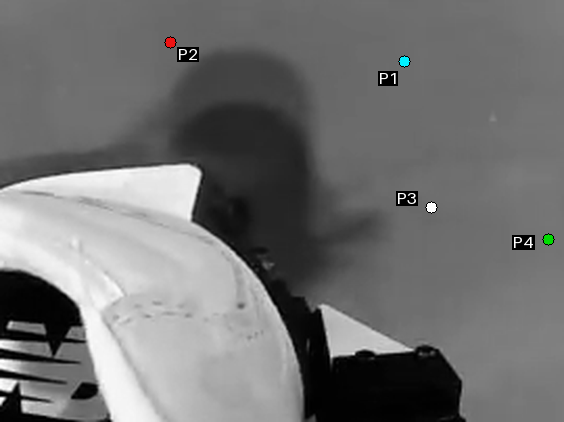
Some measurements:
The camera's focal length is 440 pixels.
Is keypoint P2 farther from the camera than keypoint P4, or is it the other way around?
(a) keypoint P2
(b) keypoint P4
(b) keypoint P4
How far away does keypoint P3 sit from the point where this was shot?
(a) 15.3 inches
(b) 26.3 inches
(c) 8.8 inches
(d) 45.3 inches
(c) 8.8 inches
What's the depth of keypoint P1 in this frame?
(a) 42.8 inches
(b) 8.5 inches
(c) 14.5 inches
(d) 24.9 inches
(b) 8.5 inches
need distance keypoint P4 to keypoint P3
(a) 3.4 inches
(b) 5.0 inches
(a) 3.4 inches
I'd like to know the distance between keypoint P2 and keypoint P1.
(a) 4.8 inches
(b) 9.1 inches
(a) 4.8 inches
